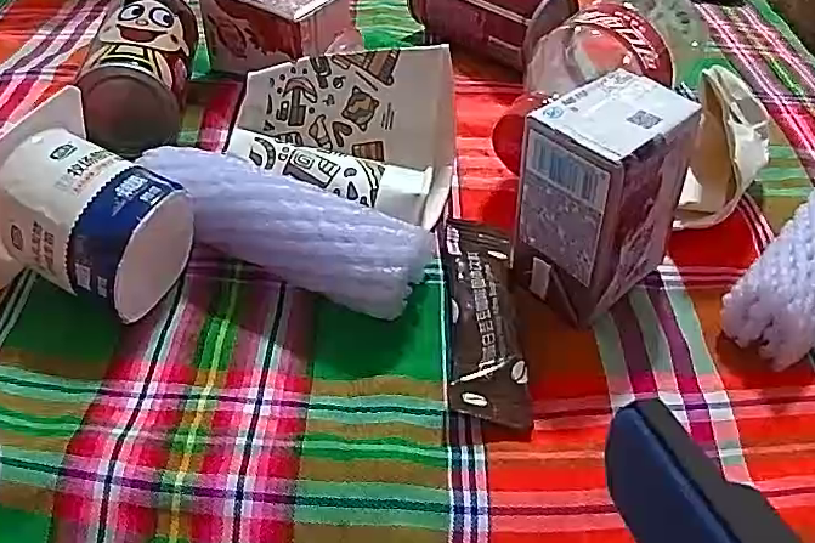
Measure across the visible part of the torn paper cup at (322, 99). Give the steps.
Physical size ≈ 8.6 cm
Edges: (249, 75), (453, 143)
Size in the image = sqrt((453 - 249)^2 + (143 - 75)^2) = 215 px
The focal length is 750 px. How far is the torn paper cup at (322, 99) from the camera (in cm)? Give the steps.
Depth = focal length * physical size / size in the image = 750 * 8.6 / 215 = 30.0 cm
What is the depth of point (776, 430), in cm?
19.4
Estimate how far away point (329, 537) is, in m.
0.178
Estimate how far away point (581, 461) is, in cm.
19.2
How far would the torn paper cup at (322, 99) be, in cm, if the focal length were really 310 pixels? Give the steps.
Depth = focal length * physical size / size in the image = 310 * 8.6 / 215 = 12.4 cm
